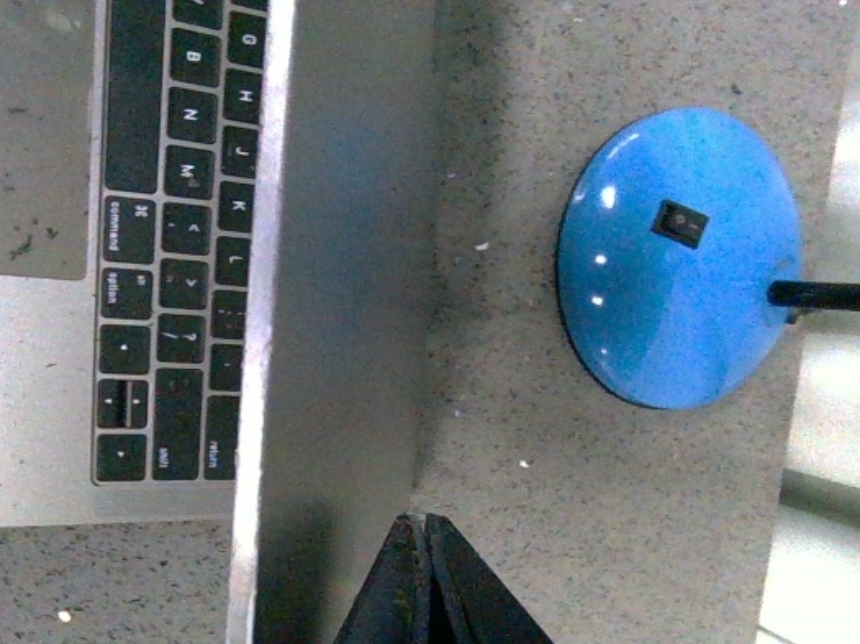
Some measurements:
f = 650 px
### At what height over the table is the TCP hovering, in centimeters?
15.8 cm.

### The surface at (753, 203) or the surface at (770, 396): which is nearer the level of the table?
The surface at (770, 396).

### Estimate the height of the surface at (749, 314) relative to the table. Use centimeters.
2.4 cm.

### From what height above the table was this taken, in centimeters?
24.5 cm.

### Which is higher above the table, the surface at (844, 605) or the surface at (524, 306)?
The surface at (844, 605).

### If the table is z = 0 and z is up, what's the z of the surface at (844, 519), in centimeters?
1.8 cm.

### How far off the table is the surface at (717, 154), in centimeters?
1.7 cm.

